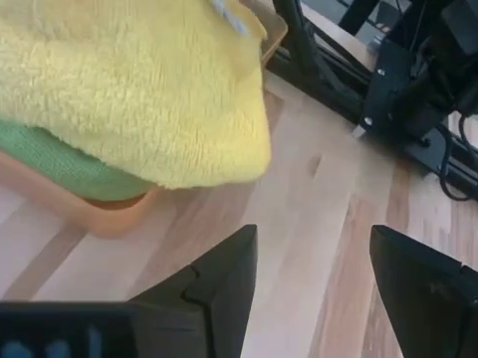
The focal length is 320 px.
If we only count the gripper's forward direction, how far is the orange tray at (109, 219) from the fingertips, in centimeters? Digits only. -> 8.4
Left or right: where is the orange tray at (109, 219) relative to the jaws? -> left
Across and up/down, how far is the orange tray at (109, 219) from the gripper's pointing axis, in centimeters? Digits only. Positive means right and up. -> -12.1, -3.8
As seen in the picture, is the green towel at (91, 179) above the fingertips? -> yes
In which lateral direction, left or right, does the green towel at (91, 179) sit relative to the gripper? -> left
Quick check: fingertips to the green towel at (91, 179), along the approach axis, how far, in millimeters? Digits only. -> 76
